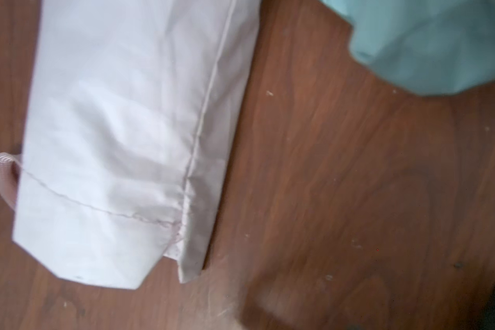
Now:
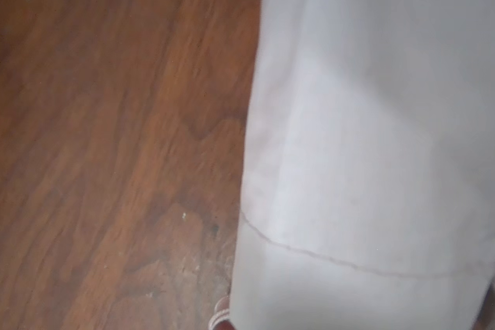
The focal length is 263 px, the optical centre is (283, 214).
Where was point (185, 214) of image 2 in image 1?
[65, 303]
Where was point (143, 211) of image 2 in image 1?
[42, 303]
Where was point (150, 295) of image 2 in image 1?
out of view
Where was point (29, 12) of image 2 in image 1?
out of view
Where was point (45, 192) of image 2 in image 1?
out of view
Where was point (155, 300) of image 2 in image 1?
out of view
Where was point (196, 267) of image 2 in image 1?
out of view
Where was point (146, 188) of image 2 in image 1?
[43, 288]
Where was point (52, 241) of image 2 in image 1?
out of view
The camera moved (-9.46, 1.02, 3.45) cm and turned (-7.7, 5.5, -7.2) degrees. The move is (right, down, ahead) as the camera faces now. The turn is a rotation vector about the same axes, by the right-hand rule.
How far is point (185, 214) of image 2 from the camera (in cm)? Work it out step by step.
In image 1: (65, 303)
Lens distortion: small, but non-square pixels can throw off triangulation
Depth by eye ≈ 9.4 cm
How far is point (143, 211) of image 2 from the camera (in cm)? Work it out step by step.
In image 1: (42, 303)
Lens distortion: small
Corrected for the turn = (42, 303) rotated by (7.7, -5.5, 7.2) degrees = (-9, 238)
Shift in x = -9 - 143 = -152 px
Pixels from centre = -9 - 283 = -292 px
Depth = (focal length × move right - pixels from centre × move ahead) / shift = (263 × (-9.46) - (-292) × 3.45) / (-152) = (-2487.98 - (-1007.4)) / (-152) = -1480.58 / (-152) = 9.7 cm
